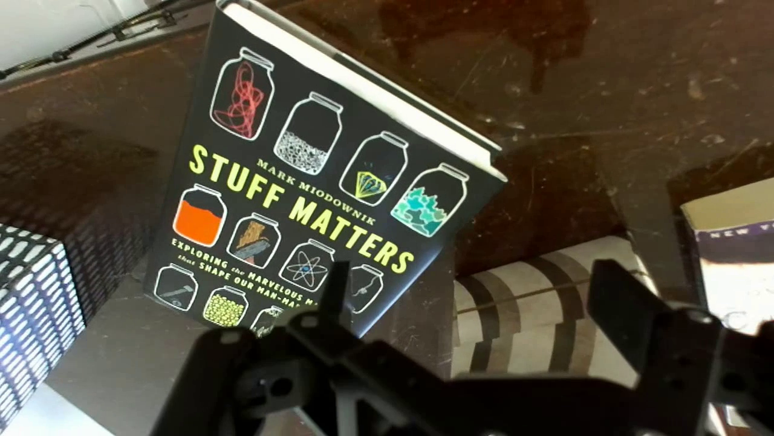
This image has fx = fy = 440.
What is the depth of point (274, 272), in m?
0.28
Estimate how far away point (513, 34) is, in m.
0.20
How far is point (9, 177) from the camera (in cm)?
29.4
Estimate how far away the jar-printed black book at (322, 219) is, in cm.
23.4
